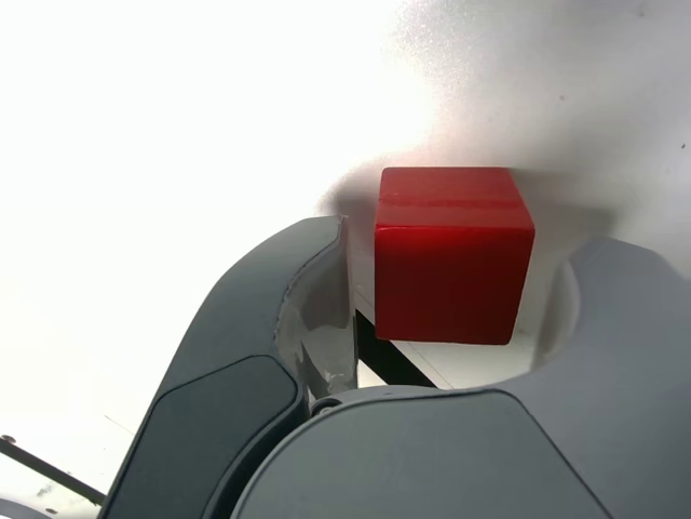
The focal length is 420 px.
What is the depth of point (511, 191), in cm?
11.7
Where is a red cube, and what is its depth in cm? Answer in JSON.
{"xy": [455, 233], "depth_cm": 10.2}
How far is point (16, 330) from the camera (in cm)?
21.6
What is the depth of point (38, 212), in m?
0.17
